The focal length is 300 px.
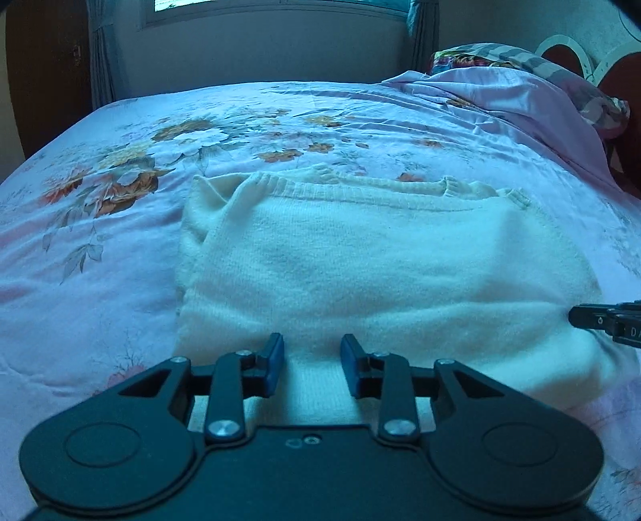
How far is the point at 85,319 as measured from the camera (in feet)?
0.585

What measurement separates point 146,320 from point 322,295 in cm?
12.3

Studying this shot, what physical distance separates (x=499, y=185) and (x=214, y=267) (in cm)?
39.3

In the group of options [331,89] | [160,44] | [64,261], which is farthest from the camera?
[160,44]

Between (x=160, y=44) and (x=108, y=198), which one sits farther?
(x=160, y=44)

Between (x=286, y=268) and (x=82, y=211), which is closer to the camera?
(x=286, y=268)

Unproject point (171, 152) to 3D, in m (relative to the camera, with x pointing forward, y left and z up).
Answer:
(0.398, 0.219, 0.185)

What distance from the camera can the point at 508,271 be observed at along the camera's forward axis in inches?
8.74

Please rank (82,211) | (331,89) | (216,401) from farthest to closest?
(331,89) → (82,211) → (216,401)

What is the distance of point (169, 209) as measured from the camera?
280 millimetres

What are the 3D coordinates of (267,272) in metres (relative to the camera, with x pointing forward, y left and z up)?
(0.202, 0.032, -0.001)

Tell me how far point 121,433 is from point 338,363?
117 millimetres

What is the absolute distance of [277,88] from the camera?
0.829 m

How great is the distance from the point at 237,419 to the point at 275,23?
6.238 feet

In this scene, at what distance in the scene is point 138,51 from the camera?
118.1cm

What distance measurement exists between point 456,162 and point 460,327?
1.079ft

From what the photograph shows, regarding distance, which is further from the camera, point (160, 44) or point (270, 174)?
point (160, 44)

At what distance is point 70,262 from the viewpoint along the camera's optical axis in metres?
0.223

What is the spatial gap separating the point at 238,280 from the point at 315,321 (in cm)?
5.8

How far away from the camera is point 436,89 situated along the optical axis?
0.765 metres

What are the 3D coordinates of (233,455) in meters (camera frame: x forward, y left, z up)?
(0.051, 0.017, -0.038)

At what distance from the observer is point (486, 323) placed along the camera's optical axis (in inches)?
6.99

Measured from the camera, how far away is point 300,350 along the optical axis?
0.159 meters
